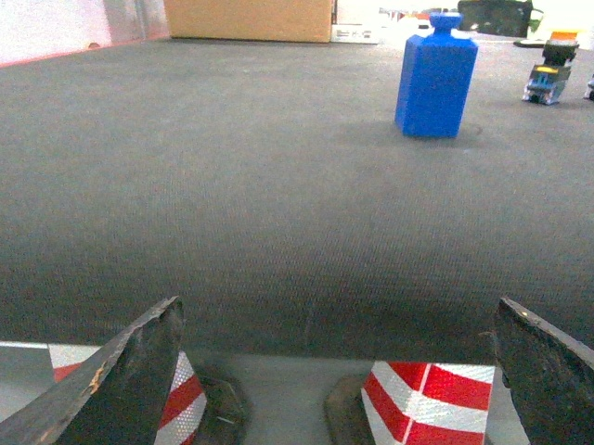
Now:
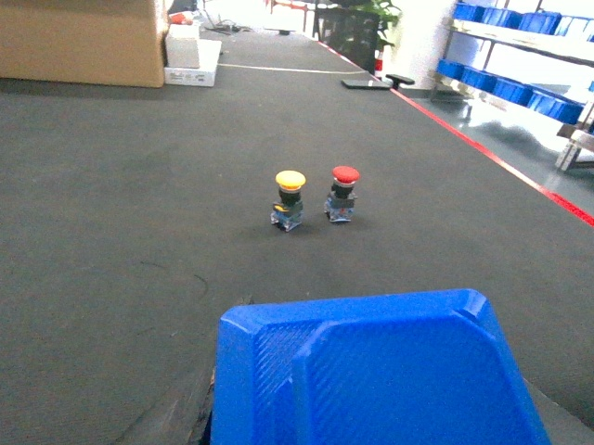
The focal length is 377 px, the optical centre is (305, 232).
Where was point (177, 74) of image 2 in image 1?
[344, 31]
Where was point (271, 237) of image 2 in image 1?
[528, 107]
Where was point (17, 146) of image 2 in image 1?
[220, 60]
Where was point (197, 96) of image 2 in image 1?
[366, 47]
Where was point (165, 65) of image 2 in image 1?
[333, 21]
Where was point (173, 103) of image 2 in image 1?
[345, 48]
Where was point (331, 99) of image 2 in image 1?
[510, 52]
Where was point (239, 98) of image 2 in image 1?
hidden
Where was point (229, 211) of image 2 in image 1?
hidden
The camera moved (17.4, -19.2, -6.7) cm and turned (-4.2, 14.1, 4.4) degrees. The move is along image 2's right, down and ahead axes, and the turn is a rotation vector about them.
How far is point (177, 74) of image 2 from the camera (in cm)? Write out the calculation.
Match in image 1: (344, 31)
Lens distortion: small
Corrected for the turn = (344, 31) rotated by (4.2, -14.1, -4.4) degrees = (233, -7)
Shift in y = -7 - 74 = -81 px
Pixels from centre = -7 - 232 = -239 px
Depth = (focal length * move down - pixels from centre * move ahead) / shift = (377 * (-19.2) - (-239) * (-6.7)) / (-81) = (-7238.4 - 1601.3) / (-81) = -8839.7 / (-81) = 109.1 cm
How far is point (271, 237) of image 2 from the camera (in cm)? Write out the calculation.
Match in image 1: (528, 107)
Lens distortion: small
Corrected for the turn = (528, 107) rotated by (4.2, -14.1, -4.4) degrees = (411, 78)
Shift in y = 78 - 237 = -159 px
Pixels from centre = 78 - 232 = -154 px
Depth = (focal length * move down - pixels from centre * move ahead) / shift = (377 * (-19.2) - (-154) * (-6.7)) / (-159) = (-7238.4 - 1031.8) / (-159) = -8270.2 / (-159) = 52.0 cm
